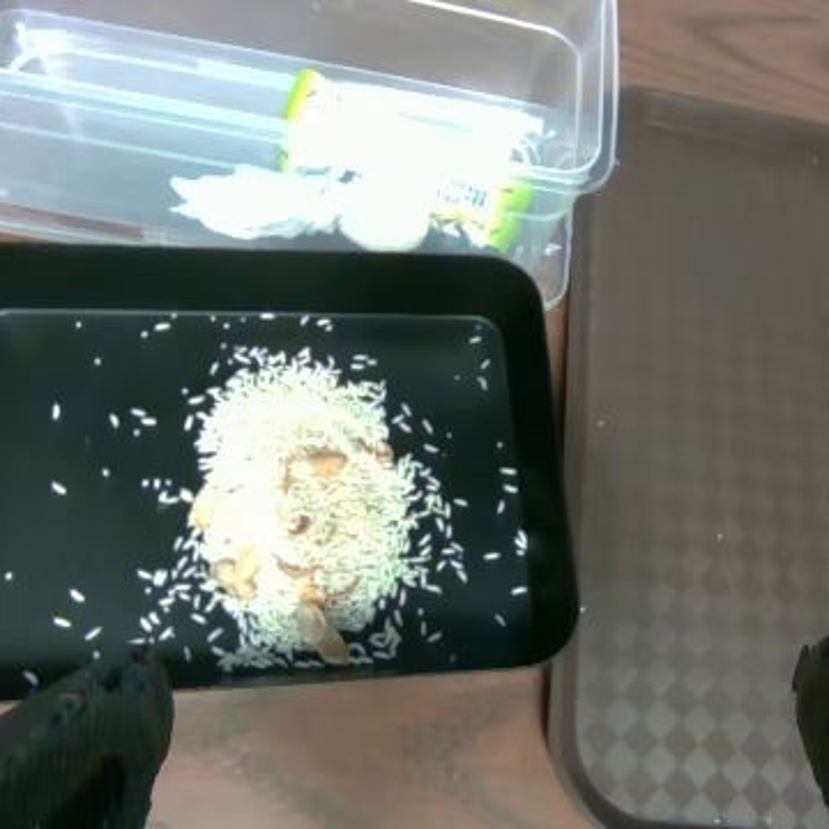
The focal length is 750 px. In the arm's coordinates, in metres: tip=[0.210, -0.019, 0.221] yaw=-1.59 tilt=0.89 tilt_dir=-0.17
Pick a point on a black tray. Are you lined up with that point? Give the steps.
Black tray: pixel (24, 335)
Where the gripper would land, going straight down: (369, 729)
Error right in the picture ≈ -0.170 m
Error up in the picture ≈ 0.166 m
Picture right, in the arm's axes = (cos(yaw), sin(yaw)) = (cos(-1.59), sin(-1.59)) = (-0.019, -1.000)
Picture up, in the arm's axes = (-sin(yaw), cos(yaw)) = (1.000, -0.019)
Move = error right × picture right + error up × picture up = -0.170 × (-0.019, -1.000) + 0.166 × (1.000, -0.019) = (0.169, 0.167) m
Target = tip + move = (0.210, -0.019) + (0.169, 0.167) = (0.379, 0.148) m
Distance to move = √(0.169² + 0.167²) = 0.238 m
Lined up (within 0.02 m)? 0.238 ≥ 0.02, so no
